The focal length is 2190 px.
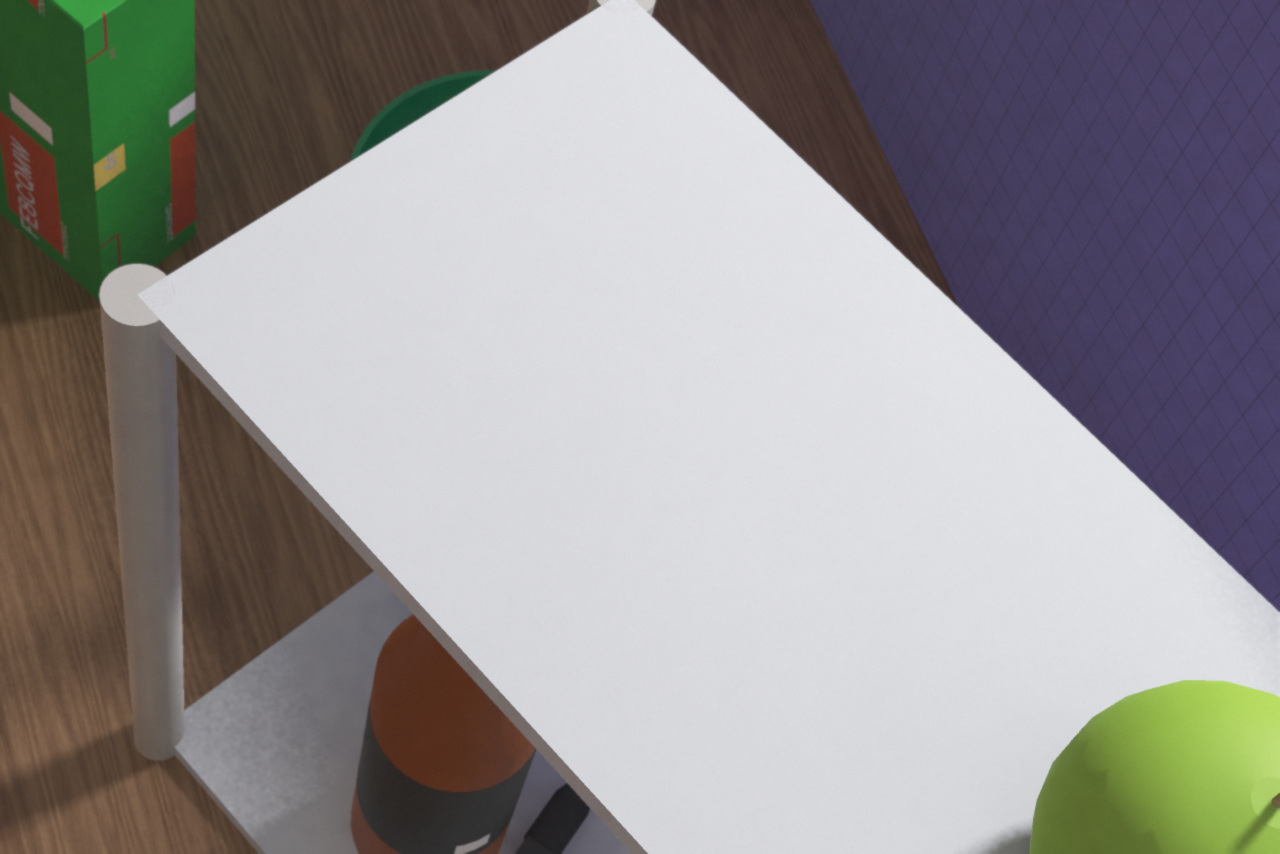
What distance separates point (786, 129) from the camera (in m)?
1.053

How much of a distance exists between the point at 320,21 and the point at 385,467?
52.1 centimetres

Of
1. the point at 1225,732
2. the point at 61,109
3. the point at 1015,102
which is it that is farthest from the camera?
the point at 1015,102

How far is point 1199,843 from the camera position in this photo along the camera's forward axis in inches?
18.62

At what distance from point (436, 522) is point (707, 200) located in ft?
0.430

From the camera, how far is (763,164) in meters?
0.634

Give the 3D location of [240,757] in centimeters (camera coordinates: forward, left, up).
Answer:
(84.5, 15.4, -12.8)

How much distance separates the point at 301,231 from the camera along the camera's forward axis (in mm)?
596

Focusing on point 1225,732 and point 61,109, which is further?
point 61,109

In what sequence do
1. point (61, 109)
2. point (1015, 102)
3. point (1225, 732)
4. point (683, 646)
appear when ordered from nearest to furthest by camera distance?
point (1225, 732) < point (683, 646) < point (61, 109) < point (1015, 102)

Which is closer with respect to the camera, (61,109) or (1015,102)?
(61,109)

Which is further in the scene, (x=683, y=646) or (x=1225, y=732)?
(x=683, y=646)

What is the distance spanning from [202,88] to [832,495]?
0.522 metres

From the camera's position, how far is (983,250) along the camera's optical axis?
0.985 meters

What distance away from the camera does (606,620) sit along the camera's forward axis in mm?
554

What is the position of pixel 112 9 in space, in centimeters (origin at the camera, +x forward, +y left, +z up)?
(78.8, 19.0, 15.0)

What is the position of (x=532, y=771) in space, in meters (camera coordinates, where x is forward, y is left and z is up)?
(0.863, 0.042, -0.136)

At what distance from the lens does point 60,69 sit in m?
0.817

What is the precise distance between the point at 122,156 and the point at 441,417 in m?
0.345

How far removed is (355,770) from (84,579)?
137 mm

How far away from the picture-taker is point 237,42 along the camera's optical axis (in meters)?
1.022

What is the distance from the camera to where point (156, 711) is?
31.68 inches

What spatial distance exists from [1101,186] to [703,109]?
29.2 centimetres
